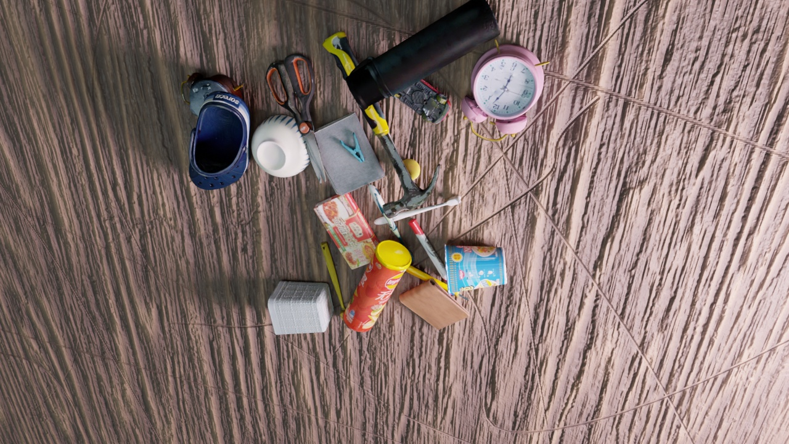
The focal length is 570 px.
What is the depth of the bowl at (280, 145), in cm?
104.4
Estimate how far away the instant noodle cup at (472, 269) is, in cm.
106.3
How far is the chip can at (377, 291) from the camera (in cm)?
112.3
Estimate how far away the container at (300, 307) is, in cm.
119.4
